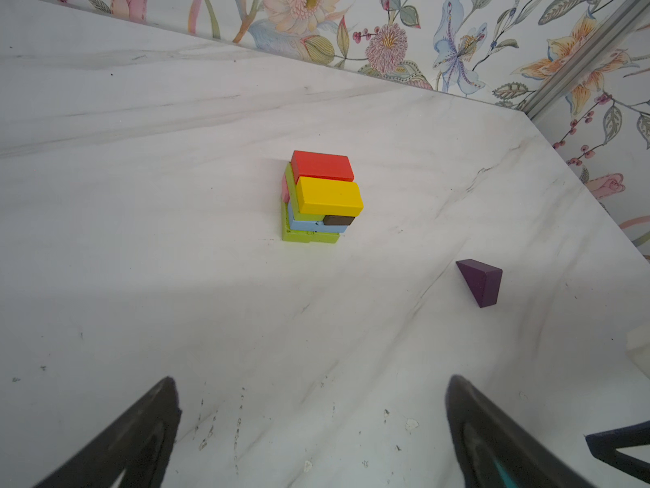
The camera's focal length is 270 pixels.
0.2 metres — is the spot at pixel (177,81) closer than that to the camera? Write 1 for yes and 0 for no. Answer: 0
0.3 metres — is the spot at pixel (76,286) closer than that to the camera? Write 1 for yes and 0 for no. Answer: 1
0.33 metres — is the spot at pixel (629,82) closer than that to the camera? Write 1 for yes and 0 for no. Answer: 0
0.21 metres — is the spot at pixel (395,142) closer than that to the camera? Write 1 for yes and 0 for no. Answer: 0
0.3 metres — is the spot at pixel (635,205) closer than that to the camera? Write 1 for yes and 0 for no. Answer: 0
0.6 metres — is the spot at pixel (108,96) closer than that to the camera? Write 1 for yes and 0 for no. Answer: 1
